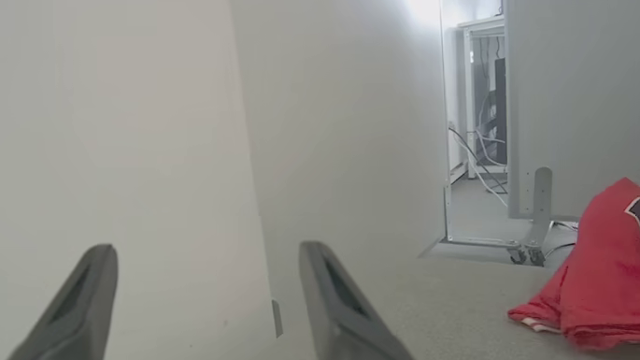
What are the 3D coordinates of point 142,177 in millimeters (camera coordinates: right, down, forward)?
(-186, -4, 460)

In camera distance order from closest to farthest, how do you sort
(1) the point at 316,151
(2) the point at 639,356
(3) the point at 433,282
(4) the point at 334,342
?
(4) the point at 334,342 < (2) the point at 639,356 < (3) the point at 433,282 < (1) the point at 316,151

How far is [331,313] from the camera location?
83mm

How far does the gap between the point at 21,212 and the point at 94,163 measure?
0.087m

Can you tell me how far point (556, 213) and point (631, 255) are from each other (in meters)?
1.049

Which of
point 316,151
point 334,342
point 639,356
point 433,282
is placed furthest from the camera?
point 316,151

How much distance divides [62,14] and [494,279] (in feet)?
1.671

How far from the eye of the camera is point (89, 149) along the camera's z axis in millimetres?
405

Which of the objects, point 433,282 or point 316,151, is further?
point 316,151

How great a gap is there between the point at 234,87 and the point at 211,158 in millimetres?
104

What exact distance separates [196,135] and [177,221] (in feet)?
0.346

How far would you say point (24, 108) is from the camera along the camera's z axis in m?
0.348

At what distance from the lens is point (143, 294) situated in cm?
45.9

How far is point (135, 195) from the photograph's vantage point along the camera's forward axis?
0.451 meters

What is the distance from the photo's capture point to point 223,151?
0.574 m

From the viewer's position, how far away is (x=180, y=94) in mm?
509

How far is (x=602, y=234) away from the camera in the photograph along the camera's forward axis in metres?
0.459

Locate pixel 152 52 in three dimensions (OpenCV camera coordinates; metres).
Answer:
(-0.176, -0.136, 0.470)

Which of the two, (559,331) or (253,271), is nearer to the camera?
(559,331)

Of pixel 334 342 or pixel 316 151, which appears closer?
pixel 334 342

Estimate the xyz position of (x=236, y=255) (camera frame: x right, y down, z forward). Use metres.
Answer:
(-0.108, 0.100, 0.591)

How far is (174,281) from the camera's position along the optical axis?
496 mm

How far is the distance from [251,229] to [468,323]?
0.297m
